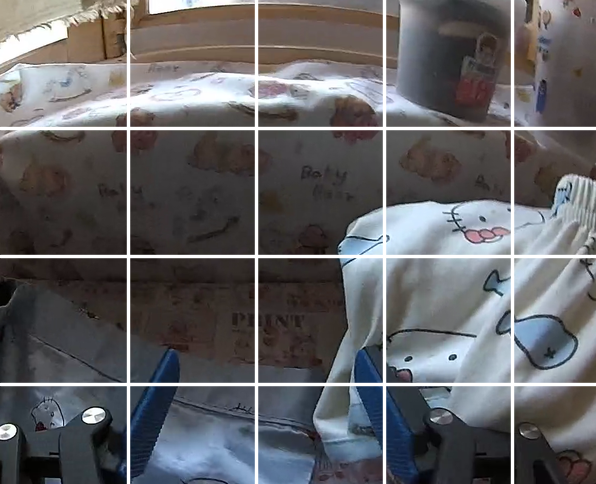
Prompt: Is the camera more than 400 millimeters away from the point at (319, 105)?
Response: No

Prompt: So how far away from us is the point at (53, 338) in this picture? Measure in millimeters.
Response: Roughly 189 millimeters.

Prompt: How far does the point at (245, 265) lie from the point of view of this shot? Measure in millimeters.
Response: Maybe 247 millimeters.

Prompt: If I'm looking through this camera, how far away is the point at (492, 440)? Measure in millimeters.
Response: Somewhere near 62 millimeters.

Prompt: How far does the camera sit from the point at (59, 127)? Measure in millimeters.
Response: About 165 millimeters.

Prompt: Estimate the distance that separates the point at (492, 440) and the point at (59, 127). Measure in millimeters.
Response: Around 265 millimeters.

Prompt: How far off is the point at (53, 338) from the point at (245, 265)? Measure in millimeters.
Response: I'd say 165 millimeters.

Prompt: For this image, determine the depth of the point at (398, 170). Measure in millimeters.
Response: It's 203 millimeters away.

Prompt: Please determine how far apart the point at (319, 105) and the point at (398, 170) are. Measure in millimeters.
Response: My estimate is 65 millimeters.

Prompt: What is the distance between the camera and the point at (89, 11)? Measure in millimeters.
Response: 96 millimeters, roughly.

